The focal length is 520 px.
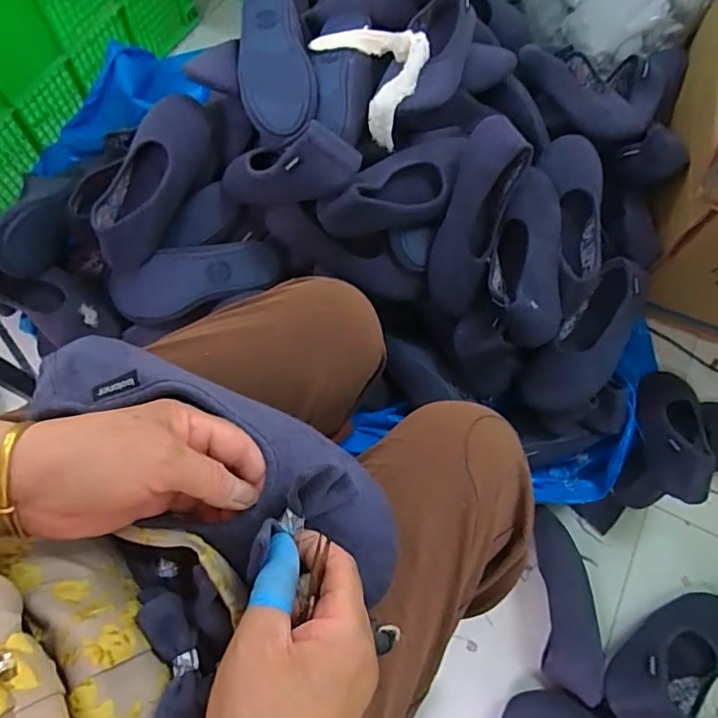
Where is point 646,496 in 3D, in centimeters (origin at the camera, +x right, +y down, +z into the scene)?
(42.9, 20.5, 78.2)

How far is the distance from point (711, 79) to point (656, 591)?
0.818m

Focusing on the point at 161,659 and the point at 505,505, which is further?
the point at 505,505

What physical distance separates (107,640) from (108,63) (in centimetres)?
108.4

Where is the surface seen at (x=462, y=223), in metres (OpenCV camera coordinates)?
(0.139, -0.183, 0.706)

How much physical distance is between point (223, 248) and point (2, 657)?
25.12 inches

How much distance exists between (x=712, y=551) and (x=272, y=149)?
897 millimetres

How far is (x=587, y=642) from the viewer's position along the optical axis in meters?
0.692

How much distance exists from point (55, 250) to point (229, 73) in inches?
14.86

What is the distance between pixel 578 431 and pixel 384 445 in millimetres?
509

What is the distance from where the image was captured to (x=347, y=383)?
417 mm

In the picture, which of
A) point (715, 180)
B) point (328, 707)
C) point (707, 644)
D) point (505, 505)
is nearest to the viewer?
point (328, 707)

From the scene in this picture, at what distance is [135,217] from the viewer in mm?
726

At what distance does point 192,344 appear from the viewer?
391mm

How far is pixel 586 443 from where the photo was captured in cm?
79.4

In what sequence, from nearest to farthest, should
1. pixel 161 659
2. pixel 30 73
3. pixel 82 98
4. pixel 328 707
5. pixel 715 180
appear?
pixel 328 707, pixel 161 659, pixel 715 180, pixel 30 73, pixel 82 98

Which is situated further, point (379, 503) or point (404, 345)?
point (404, 345)

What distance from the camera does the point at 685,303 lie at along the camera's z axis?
0.887 m

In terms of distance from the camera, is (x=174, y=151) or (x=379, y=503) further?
(x=174, y=151)

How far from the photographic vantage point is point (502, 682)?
0.734 metres

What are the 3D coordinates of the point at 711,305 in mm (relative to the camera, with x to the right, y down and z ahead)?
(580, -88, 862)

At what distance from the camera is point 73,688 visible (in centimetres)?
24.5

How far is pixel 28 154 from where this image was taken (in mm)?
1035
